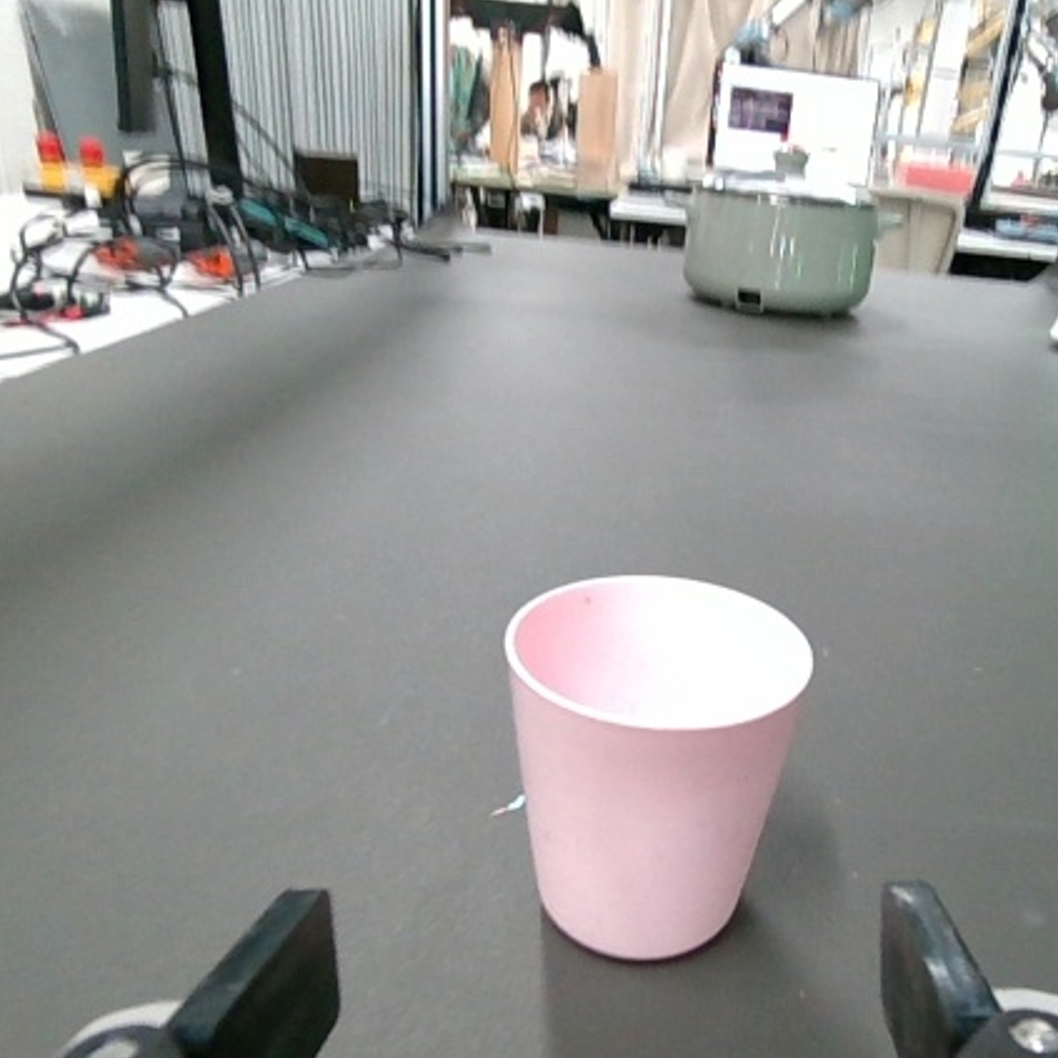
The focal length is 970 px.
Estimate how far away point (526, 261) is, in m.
1.44
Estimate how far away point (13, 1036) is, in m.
0.22
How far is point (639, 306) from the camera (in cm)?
118.3
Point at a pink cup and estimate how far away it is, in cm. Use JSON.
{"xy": [659, 689], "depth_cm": 28.1}
